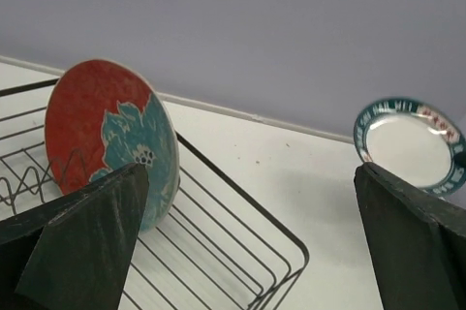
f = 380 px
Input: What's the approach distance from the fingertips to the dish rack @ x=212, y=272? I need it in m. Leave out the unit.
Output: 0.087
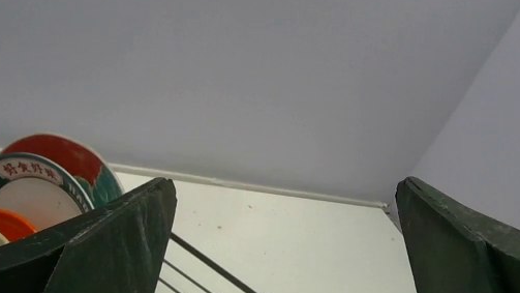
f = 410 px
Input: What's the approach distance from the fingertips to the orange plate @ x=12, y=225? I need it in m. Leave out the unit.
Output: 0.103
